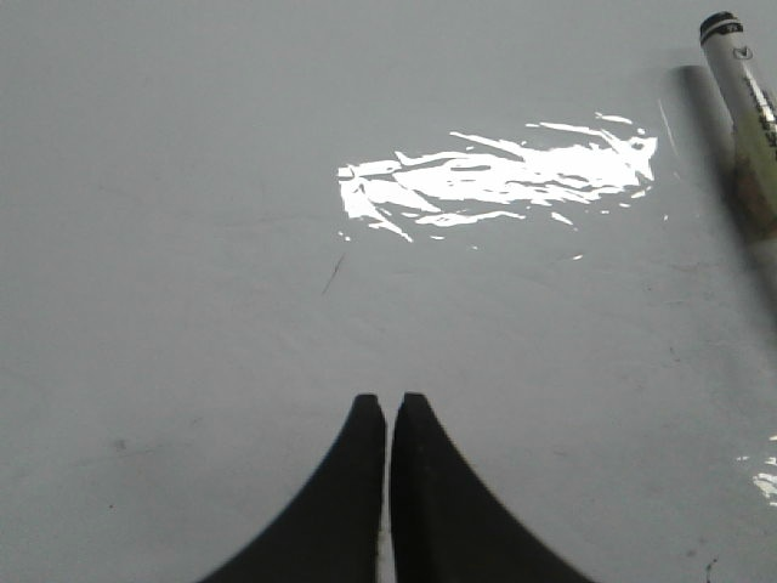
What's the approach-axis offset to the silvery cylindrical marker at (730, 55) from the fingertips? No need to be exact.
5 inches.
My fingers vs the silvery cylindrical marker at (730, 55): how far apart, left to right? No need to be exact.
5 inches right.
